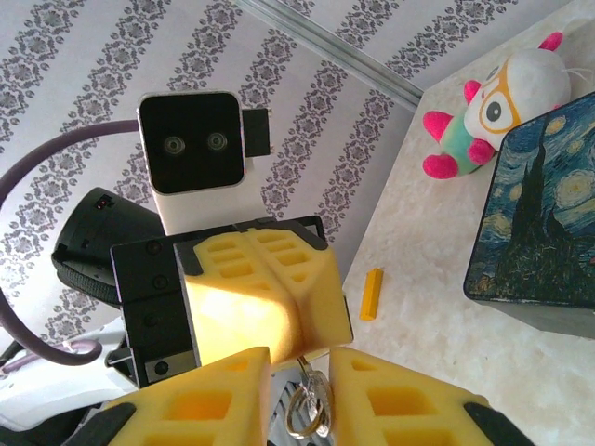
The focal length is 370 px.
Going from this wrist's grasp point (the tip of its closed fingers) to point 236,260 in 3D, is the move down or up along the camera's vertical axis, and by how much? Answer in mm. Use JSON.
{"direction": "up", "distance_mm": 24}

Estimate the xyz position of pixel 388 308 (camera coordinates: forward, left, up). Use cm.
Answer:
(58.3, -14.4, -13.1)

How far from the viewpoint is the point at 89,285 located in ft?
0.774

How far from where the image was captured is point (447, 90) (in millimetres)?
725

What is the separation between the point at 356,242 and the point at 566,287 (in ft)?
2.052

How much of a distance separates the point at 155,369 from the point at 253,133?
0.116 metres

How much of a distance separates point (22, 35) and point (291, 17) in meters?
0.530

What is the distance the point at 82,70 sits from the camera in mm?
716

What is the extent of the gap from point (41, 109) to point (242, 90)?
1.287ft

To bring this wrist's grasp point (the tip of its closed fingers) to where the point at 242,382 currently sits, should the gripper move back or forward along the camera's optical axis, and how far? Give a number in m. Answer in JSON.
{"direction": "back", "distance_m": 0.022}

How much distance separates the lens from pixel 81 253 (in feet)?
0.701

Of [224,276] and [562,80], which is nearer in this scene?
[224,276]

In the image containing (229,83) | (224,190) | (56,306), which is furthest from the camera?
(229,83)

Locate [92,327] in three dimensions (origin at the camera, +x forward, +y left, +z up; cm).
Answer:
(71.8, 40.7, -19.9)

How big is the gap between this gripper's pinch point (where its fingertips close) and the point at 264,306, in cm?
1.7

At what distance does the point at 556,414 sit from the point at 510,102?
1.031ft

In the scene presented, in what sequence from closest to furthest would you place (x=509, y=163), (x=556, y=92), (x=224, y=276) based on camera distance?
1. (x=224, y=276)
2. (x=509, y=163)
3. (x=556, y=92)

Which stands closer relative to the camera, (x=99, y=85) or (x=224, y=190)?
(x=224, y=190)

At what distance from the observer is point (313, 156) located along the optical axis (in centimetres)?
83.8

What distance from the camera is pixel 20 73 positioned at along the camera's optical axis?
2.259ft

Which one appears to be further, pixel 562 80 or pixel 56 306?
pixel 56 306

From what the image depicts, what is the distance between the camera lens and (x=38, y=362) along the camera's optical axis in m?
0.328

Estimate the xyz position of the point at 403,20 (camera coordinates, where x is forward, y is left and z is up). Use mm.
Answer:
(689, -200, 392)

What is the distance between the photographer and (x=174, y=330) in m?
0.163

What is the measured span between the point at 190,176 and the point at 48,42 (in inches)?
30.19

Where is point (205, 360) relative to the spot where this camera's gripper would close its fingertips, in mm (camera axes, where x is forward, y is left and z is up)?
(16, 28, -5)

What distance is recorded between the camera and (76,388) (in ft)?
1.003
